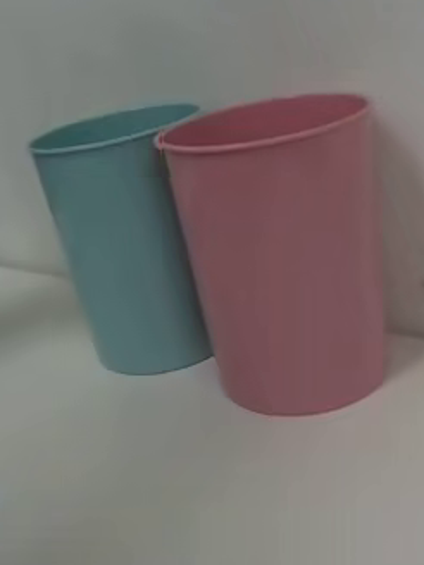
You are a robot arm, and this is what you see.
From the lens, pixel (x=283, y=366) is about 52 cm away.
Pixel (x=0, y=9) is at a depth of 78 cm.
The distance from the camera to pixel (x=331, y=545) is 41 cm.
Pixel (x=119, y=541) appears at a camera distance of 45 cm.
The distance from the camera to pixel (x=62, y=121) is 79 cm.
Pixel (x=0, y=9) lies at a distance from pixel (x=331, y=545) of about 68 cm.
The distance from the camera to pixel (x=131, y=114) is 69 cm.
